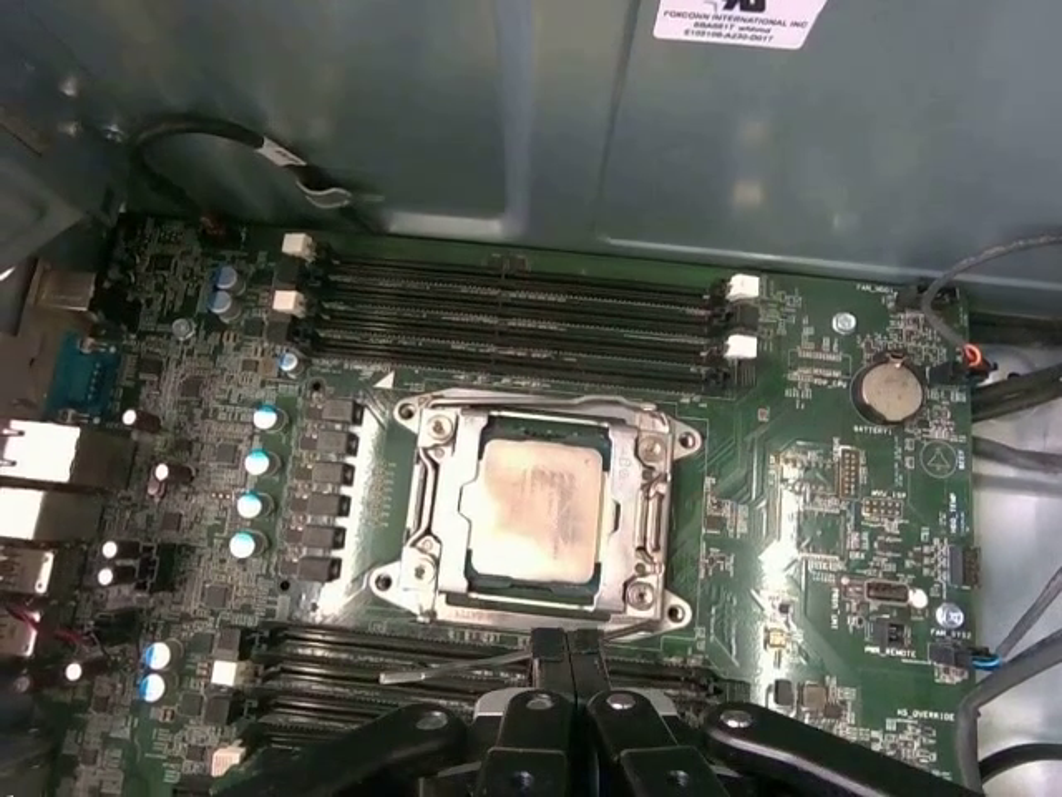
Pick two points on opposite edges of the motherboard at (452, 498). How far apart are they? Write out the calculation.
Real size ~ 28.9 cm
Endpoints: (94, 508), (969, 486)
Apparent size = sqrt((969 - 94)**2 + (508 - 486)**2) = 875 px
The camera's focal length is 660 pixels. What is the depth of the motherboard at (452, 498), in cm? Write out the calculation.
Distance from the camera = focal length * real size / apparent size = 660 * 28.9 / 875 = 21.8 cm
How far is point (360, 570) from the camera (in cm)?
21.2
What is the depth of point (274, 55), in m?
0.153
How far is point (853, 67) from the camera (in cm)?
13.5
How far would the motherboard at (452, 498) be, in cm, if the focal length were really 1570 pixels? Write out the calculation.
Distance from the camera = focal length * real size / apparent size = 1570 * 28.9 / 875 = 51.9 cm
